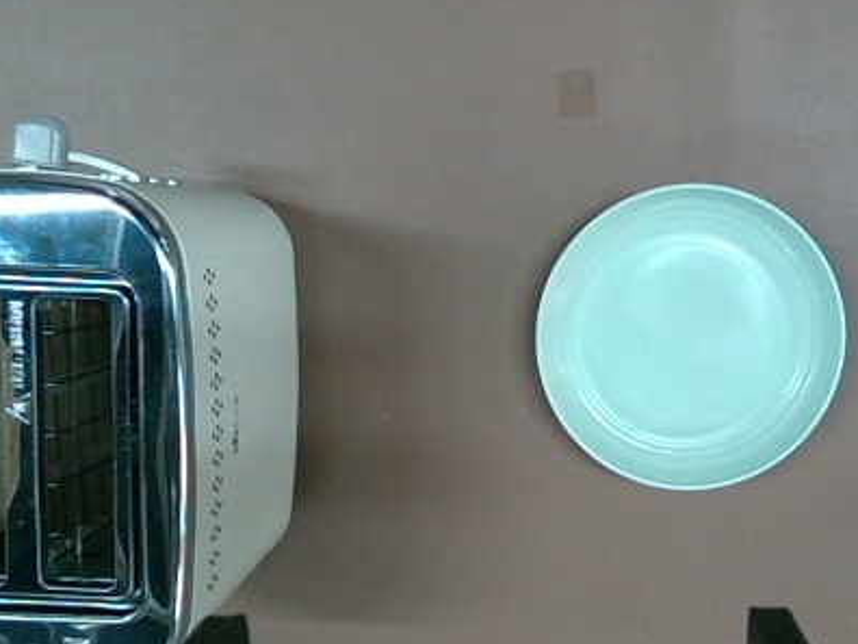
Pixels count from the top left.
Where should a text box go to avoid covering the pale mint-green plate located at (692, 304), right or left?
Left.
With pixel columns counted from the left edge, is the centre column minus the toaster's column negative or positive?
Positive.
